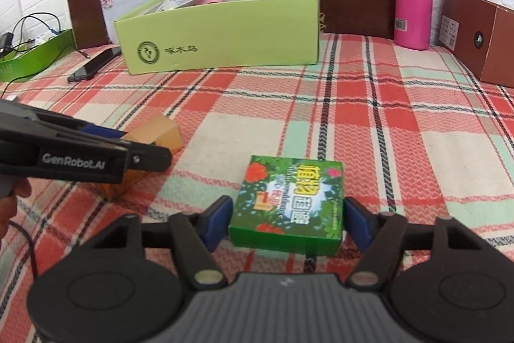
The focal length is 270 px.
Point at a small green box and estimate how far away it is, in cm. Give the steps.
Position in the image: (288, 207)
Opposite edges: (236, 201), (342, 209)
Size in pixels = √((342 − 236)² + (209 − 201)²) = 106 px
Real size ≈ 5.4 cm
Depth = focal length × real size ÷ size in pixels = 270 × 5.4 ÷ 106 = 13.8 cm
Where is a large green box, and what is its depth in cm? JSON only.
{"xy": [266, 31], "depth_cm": 30.2}
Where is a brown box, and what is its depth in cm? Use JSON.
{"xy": [159, 131], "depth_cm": 19.4}
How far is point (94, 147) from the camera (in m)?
0.100
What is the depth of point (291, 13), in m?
0.285
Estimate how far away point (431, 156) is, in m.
0.198
